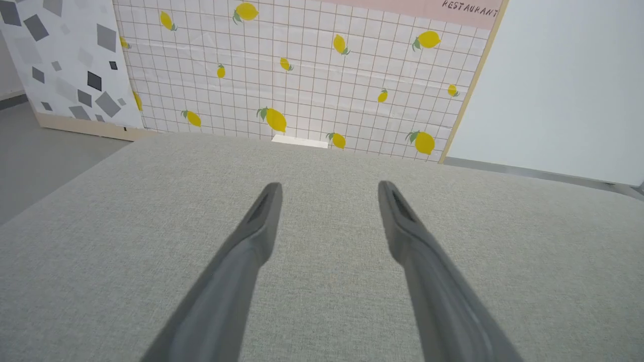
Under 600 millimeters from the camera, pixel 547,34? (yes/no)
No.
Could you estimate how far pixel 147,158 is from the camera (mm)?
From the lens, pixel 147,158 is about 374 millimeters away.
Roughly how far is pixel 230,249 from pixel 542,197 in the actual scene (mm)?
In the real scene, pixel 230,249 and pixel 542,197 are separated by 524 millimeters, point to point.
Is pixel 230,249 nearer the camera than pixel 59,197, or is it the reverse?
Checking pixel 230,249 against pixel 59,197, the one with less depth is pixel 230,249.
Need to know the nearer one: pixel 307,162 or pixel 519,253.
In the depth comparison of pixel 307,162 and pixel 519,253, the closer one is pixel 519,253.
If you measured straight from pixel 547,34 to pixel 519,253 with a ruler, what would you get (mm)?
Straight-line distance, pixel 547,34 to pixel 519,253: 1023 millimeters.
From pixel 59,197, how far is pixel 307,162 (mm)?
The direct distance between pixel 59,197 and pixel 307,162 works out to 331 millimeters.
